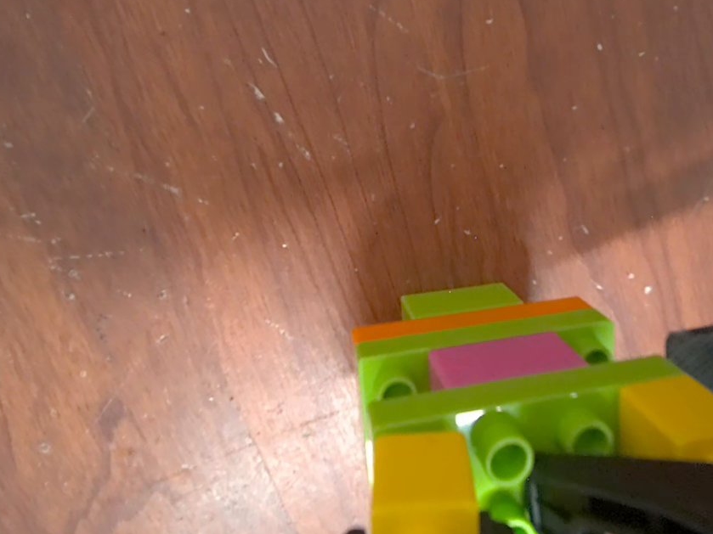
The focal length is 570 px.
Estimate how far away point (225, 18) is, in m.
0.149
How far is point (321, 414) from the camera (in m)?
0.174
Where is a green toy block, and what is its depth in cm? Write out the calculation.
Location: (472, 298)
Endpoints: (402, 308), (514, 293)
Apparent span = √((514 - 402)² + (308 - 293)²) = 113 px
Physical span ≈ 3.3 cm
Depth = focal length · physical span / apparent span = 570 · 3.3 / 113 = 16.6 cm
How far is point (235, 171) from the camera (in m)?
0.156
